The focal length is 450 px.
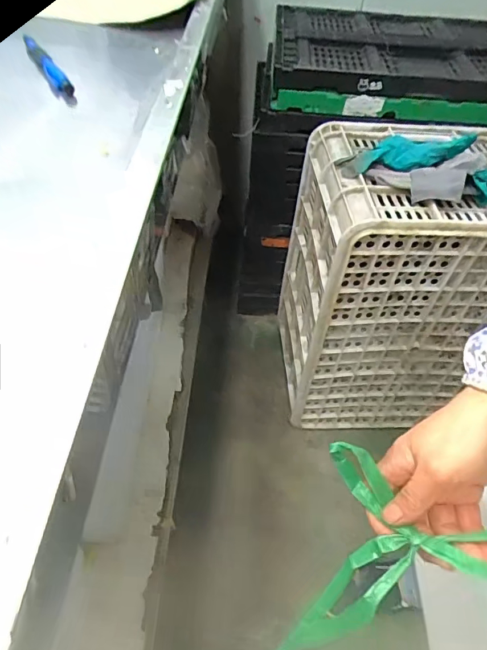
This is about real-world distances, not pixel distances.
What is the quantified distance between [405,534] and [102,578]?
514 millimetres

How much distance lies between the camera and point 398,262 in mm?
718

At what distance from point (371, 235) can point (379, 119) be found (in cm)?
33.8

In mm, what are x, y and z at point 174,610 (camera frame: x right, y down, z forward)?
(-118, 487, 765)

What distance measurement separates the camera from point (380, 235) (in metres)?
0.662

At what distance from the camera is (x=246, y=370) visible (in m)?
1.233

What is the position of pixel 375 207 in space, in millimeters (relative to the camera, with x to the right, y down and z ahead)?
(200, -179, 688)

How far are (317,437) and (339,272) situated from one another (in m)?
0.518

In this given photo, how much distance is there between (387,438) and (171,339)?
598 mm

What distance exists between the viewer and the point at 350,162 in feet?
2.412

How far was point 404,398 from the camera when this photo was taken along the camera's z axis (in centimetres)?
105.1

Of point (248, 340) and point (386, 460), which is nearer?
point (386, 460)

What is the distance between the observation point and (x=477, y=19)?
99.7 cm

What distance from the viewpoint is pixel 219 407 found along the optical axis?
1.116 metres

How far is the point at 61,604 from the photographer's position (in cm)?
62.1

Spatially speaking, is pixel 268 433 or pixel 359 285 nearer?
pixel 359 285

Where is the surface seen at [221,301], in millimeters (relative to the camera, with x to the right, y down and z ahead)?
(-62, -68, 1288)

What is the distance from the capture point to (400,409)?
1082 mm

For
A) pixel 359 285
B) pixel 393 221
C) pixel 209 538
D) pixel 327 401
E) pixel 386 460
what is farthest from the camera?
pixel 327 401

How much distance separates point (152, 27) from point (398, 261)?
1.532 ft

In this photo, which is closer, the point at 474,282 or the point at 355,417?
the point at 474,282

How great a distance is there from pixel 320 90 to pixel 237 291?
583 mm

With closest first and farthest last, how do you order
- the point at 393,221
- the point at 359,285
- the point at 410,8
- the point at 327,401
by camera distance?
the point at 393,221 < the point at 359,285 < the point at 327,401 < the point at 410,8
